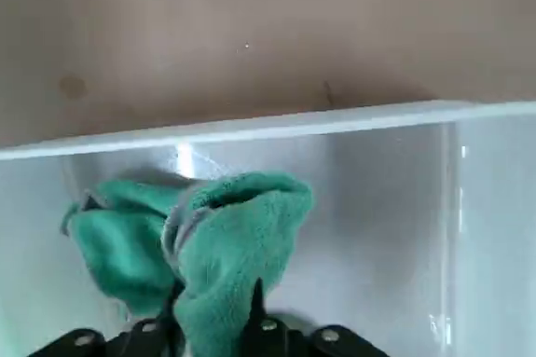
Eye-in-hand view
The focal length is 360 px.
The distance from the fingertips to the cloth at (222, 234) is 41 millimetres.
